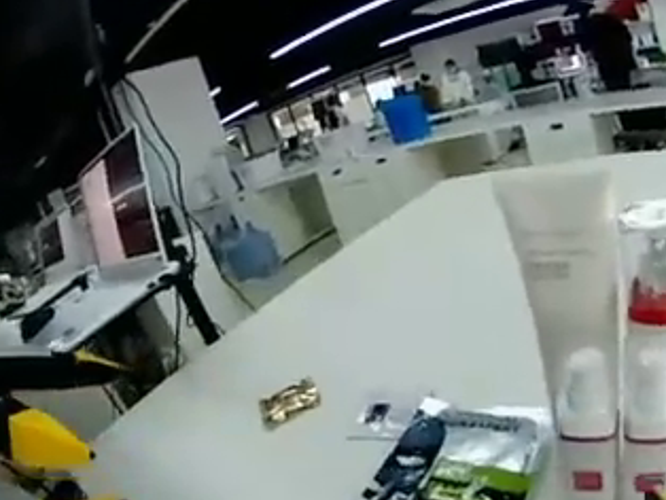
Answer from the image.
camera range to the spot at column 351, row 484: 29.9cm
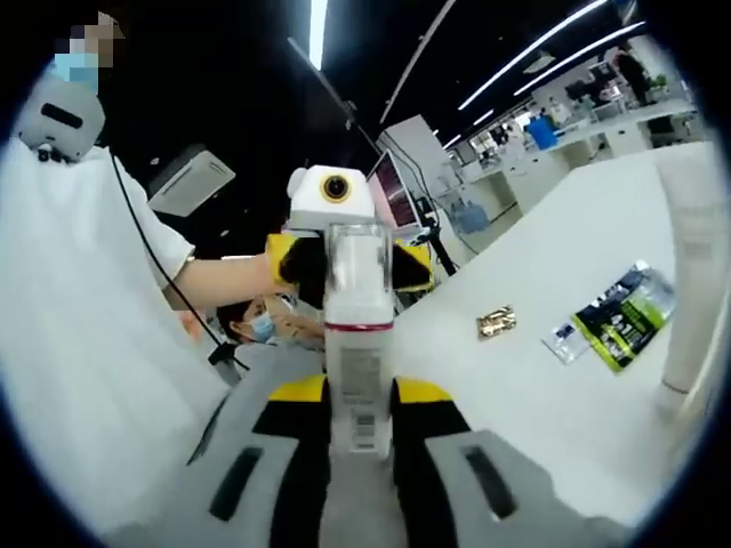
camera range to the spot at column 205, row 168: 206.7cm
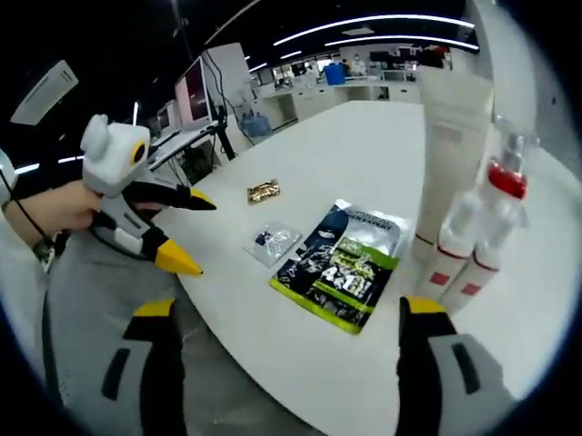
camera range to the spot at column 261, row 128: 322.2cm
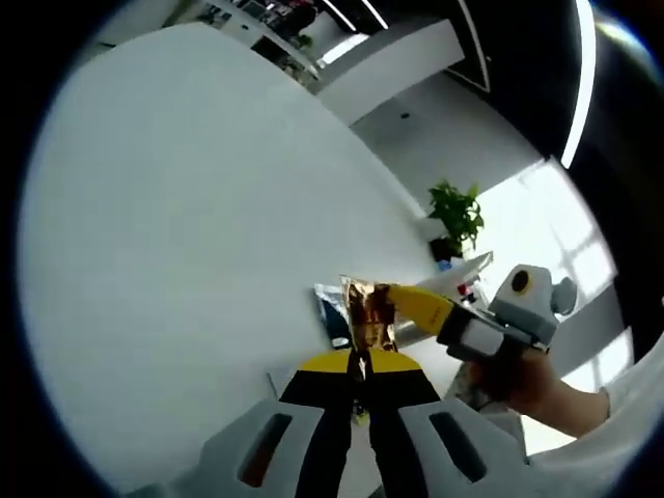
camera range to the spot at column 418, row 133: 260.7cm
